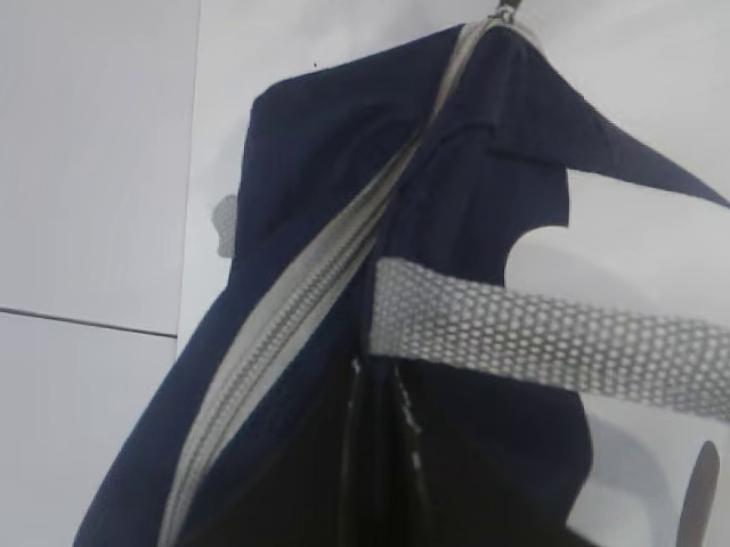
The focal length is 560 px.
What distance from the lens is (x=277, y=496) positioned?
0.246ft

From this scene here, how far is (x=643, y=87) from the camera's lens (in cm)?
28.6

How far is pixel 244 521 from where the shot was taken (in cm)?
6.9

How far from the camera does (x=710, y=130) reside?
262 mm

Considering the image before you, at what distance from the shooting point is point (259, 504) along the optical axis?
0.073m

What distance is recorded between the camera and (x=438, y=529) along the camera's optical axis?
0.219ft

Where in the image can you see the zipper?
(299, 308)

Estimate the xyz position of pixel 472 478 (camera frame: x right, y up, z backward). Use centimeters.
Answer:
(1.5, -3.0, -7.7)

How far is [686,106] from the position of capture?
10.68 inches

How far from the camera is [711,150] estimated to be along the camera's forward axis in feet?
0.851

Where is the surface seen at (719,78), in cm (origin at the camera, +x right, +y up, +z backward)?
(16.7, 8.4, -26.7)
